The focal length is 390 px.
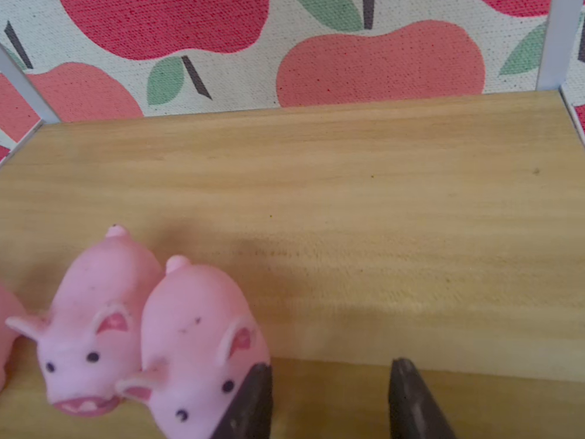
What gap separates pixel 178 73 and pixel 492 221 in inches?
12.89

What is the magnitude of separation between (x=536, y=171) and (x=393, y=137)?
58mm

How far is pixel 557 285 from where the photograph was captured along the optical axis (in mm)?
114

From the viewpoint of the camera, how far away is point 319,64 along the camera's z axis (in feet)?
1.10

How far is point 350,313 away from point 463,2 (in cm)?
25.9

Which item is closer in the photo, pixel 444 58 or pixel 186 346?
pixel 186 346

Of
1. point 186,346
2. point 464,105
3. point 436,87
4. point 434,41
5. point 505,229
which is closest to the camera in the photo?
point 186,346

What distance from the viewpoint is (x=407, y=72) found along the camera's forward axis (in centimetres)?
32.2

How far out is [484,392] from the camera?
0.10m

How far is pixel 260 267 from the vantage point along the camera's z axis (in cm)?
14.6

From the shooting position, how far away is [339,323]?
0.413 feet

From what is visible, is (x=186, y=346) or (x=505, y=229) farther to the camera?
(x=505, y=229)

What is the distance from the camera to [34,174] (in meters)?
0.22

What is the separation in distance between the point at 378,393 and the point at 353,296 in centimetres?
2.8

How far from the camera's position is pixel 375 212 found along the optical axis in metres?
0.15

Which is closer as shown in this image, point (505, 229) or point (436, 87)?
point (505, 229)

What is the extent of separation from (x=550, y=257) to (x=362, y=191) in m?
0.07

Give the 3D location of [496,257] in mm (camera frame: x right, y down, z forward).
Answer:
(67, 11, 125)

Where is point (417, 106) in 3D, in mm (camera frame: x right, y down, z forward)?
(60, -51, 177)

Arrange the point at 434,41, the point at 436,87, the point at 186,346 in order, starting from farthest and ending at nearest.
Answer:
the point at 436,87, the point at 434,41, the point at 186,346

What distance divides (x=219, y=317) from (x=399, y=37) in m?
0.28

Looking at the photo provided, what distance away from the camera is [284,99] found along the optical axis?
1.213ft

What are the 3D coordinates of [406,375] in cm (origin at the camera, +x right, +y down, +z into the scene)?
(2.5, 3.1, 8.9)
